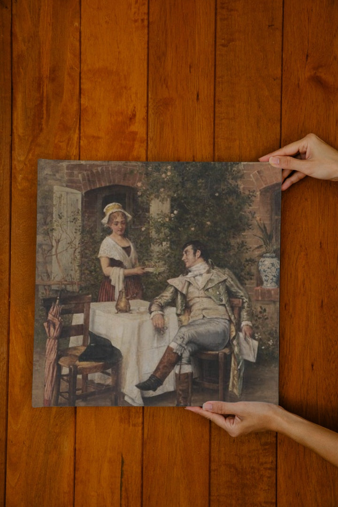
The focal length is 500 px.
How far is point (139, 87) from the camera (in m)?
0.931
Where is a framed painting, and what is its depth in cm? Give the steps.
Location: (156, 283)
Edge pixels: (32, 393), (280, 186)
Apparent size = √((280 - 32)² + (393 - 186)²) = 323 px
Actual size ≈ 59.0 cm
Distance from the camera = focal length × actual size / apparent size = 500 × 59.0 / 323 = 91.3 cm
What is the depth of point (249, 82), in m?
0.936
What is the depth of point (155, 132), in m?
0.935
